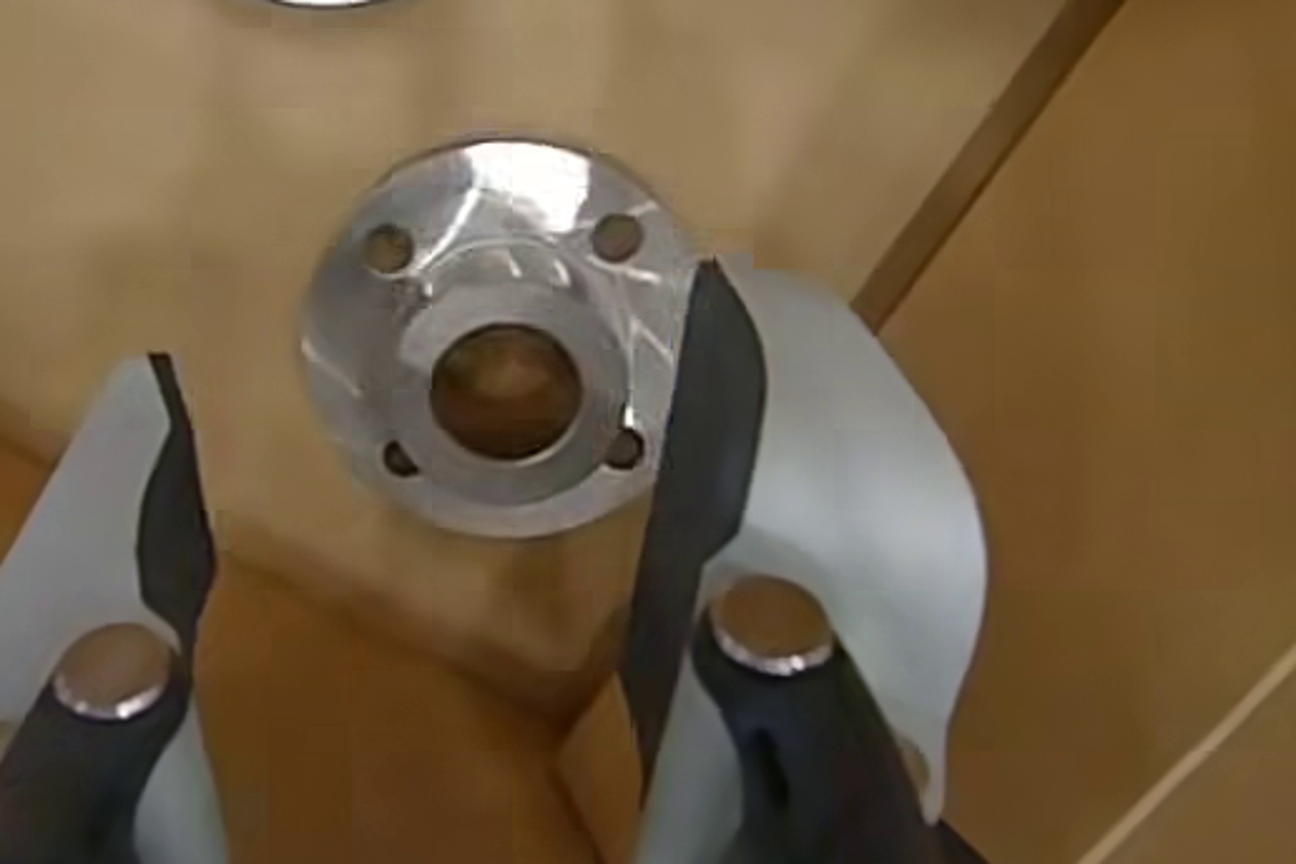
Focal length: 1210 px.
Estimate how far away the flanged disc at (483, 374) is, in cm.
17.9
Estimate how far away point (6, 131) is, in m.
0.176
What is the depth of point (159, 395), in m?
0.118
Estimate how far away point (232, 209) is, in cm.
17.8
